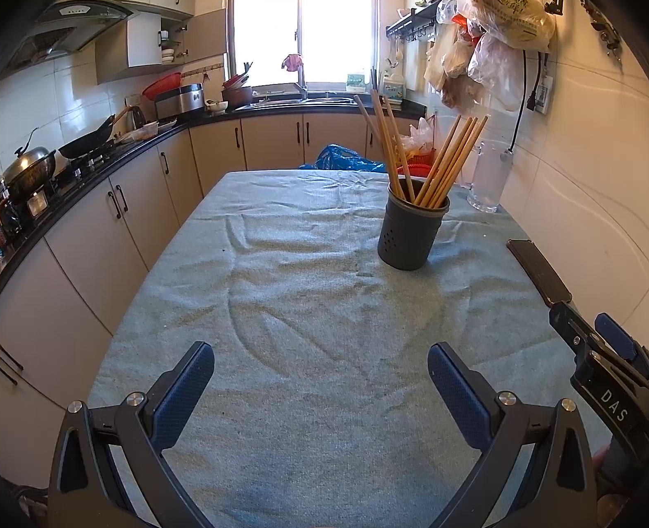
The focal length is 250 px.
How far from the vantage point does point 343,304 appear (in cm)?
28.9

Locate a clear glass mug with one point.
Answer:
(488,181)

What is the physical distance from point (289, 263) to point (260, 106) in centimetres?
142.5

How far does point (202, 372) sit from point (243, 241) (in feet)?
0.976

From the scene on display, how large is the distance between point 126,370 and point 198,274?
0.163 meters

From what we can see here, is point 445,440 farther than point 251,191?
No

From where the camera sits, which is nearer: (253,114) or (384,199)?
(384,199)

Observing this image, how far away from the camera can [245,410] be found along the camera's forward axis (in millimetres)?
191

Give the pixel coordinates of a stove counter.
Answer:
(77,160)

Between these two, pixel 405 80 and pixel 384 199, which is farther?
pixel 405 80

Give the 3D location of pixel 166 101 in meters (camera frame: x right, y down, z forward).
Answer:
(-0.959, -1.004, 1.087)

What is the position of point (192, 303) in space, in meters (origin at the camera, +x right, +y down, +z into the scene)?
(-0.162, 0.048, 0.278)

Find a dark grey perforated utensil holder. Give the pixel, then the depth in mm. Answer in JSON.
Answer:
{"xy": [410, 237], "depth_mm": 298}

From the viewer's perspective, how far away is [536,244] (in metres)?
0.515

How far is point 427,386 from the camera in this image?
0.211m

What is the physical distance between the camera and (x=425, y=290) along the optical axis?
1.010ft

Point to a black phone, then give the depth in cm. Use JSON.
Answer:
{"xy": [537, 272], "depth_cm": 32.7}

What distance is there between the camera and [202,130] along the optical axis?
1.273 metres

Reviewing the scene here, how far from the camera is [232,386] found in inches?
8.17

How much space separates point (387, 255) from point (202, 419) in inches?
11.53

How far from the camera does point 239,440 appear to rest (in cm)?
16.8
